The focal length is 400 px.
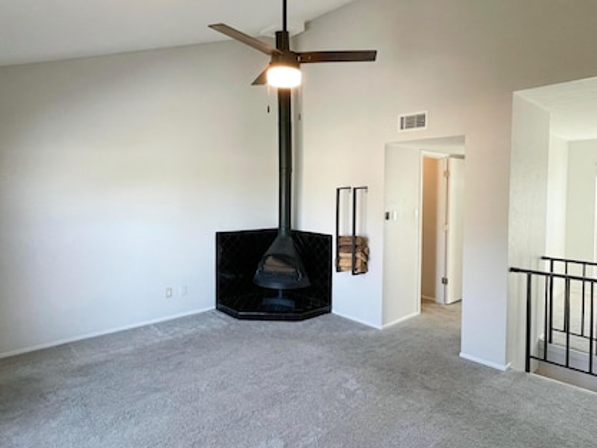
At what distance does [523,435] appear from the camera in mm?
2670

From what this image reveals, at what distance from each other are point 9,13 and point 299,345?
11.6 feet

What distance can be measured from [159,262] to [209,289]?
759 mm

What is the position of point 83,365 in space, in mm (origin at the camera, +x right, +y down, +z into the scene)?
(-1900, 1240, 3639)

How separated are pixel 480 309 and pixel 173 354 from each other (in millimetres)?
2875

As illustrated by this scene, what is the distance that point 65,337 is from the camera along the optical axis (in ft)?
13.6

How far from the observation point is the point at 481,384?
133 inches

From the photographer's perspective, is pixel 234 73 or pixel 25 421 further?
pixel 234 73

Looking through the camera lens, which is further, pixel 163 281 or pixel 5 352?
pixel 163 281

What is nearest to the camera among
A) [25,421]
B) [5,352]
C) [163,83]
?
[25,421]

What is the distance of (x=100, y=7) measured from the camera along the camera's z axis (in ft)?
9.33

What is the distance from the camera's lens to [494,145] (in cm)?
350

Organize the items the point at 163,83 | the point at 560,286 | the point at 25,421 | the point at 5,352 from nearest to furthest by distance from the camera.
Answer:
the point at 25,421 < the point at 5,352 < the point at 163,83 < the point at 560,286

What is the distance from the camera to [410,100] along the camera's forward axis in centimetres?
411

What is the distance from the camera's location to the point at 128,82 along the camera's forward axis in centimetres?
427

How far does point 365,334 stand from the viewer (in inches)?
177

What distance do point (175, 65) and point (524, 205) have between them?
3.98 metres

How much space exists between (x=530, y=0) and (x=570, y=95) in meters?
0.86

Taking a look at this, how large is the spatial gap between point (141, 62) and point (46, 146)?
4.37 feet

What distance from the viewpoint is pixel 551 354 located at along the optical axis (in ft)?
14.5

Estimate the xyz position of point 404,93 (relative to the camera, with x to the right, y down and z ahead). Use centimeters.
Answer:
(110, -137, 415)

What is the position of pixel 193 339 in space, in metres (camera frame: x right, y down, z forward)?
(-1.08, 1.18, 4.23)
